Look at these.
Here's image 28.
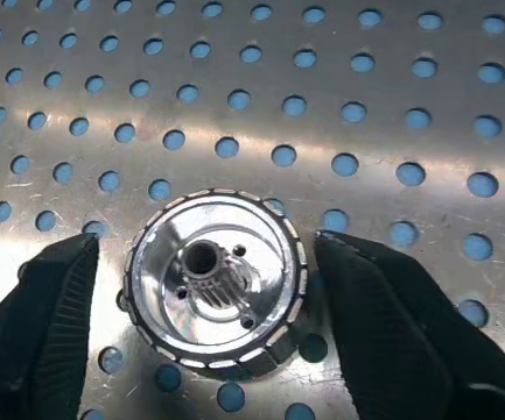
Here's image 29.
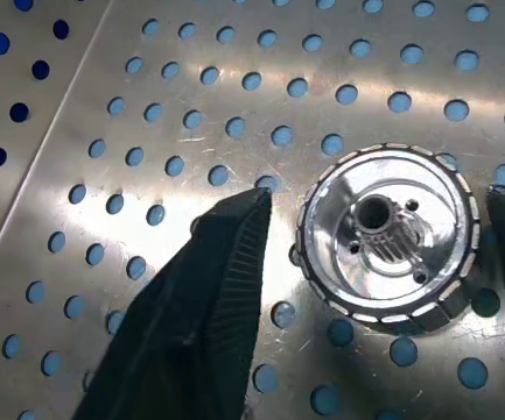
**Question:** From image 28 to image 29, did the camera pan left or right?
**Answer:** left

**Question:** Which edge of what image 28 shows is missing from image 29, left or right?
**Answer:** right

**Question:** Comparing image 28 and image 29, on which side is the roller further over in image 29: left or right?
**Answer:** right

